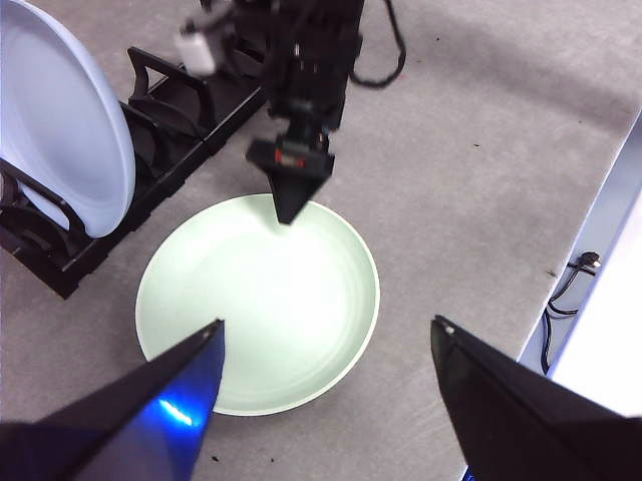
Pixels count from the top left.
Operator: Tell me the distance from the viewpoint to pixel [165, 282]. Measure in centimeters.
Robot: It's roughly 39.9 centimeters from the lens.
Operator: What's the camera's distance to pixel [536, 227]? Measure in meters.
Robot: Close to 0.437 meters.
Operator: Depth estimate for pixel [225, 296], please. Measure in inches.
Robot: I'd estimate 15.9 inches.
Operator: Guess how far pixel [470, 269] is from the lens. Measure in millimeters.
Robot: That's 415 millimeters.
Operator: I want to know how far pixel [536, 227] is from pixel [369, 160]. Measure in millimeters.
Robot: Estimated: 178 millimeters.
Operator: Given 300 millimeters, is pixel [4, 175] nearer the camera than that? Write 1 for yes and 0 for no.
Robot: 0
